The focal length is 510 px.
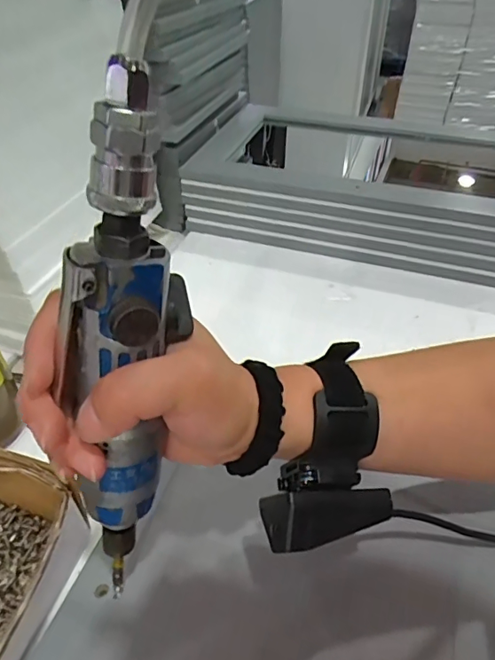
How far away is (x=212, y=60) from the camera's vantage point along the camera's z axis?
2.343 ft

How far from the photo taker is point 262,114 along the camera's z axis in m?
0.827

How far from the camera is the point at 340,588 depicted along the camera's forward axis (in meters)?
0.315

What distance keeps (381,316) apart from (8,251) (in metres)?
0.368

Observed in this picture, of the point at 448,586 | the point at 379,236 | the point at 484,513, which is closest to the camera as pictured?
the point at 448,586

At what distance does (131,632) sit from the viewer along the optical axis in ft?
0.983

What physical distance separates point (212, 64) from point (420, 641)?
2.348 feet

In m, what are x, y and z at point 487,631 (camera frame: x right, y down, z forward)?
(0.141, 0.177, 0.297)

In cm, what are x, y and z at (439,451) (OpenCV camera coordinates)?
(10.7, 6.8, 28.2)

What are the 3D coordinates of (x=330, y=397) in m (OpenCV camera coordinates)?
(0.043, 0.035, 0.260)

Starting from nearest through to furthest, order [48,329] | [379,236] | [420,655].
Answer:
[48,329], [420,655], [379,236]

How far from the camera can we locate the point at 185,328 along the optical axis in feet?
0.727

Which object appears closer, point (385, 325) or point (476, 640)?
point (476, 640)

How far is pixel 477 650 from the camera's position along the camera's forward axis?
0.954 ft

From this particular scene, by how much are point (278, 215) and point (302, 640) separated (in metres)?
0.460

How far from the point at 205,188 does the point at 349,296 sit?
0.227m

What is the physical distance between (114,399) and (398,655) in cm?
22.8

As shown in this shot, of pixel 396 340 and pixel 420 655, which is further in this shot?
pixel 396 340

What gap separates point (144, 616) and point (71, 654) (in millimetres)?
44

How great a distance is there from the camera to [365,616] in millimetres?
303

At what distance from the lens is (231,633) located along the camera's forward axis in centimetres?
29.9

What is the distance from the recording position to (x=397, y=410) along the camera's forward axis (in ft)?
0.876

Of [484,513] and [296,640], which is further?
[484,513]
